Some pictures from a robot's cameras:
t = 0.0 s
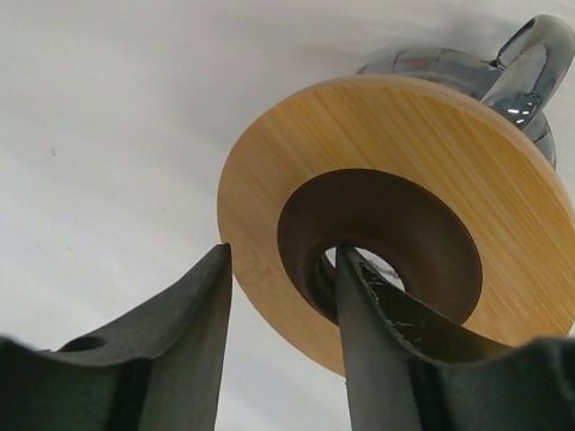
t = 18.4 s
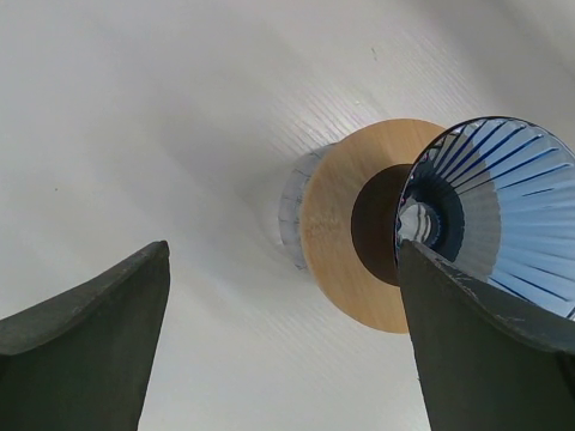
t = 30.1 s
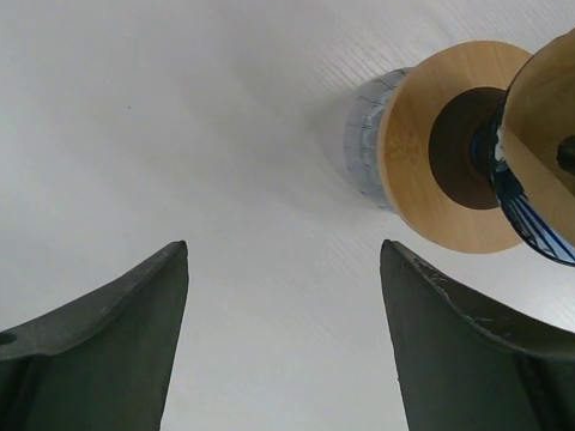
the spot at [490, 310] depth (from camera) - 9.0cm
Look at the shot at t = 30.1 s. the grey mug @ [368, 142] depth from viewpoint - 29.6cm
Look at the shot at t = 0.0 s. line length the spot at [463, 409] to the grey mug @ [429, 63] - 17.9cm
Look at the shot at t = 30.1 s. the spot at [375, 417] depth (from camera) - 39.2cm
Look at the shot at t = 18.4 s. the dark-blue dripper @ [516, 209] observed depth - 22.5cm
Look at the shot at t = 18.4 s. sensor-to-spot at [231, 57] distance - 34.1cm
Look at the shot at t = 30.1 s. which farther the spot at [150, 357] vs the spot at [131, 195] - the spot at [131, 195]
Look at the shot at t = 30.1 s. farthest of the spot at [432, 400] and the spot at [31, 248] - the spot at [31, 248]
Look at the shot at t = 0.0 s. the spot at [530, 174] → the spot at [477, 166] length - 1.3cm
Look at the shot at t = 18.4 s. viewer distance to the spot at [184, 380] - 34.1cm
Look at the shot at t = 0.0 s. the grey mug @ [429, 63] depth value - 20.0cm
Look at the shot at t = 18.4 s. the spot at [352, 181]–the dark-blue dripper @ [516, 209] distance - 8.2cm
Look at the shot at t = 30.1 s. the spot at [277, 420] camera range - 37.8cm
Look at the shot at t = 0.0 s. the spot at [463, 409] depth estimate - 4.9cm
